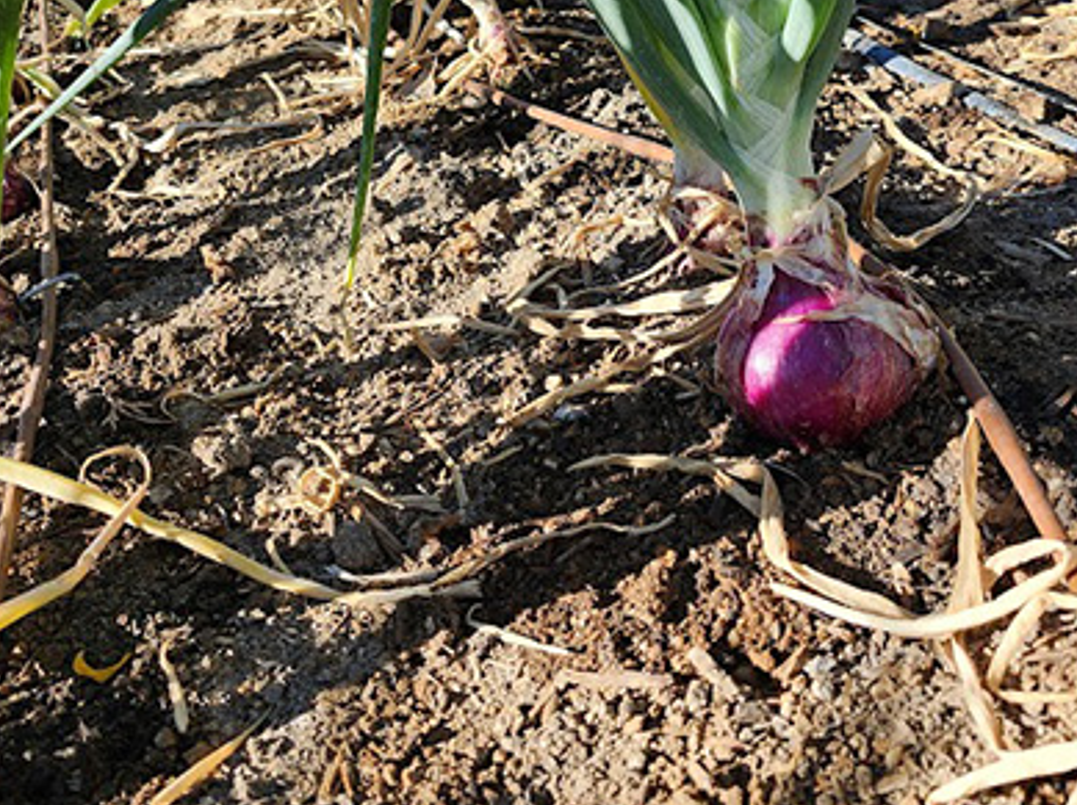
dist the onion neck at (x=776, y=175) to the purple onion at (x=820, y=352):
0.063 m
the onion neck at (x=776, y=175) width (real):
0.029 m
the purple onion at (x=820, y=352) aperture needed:
0.069 m
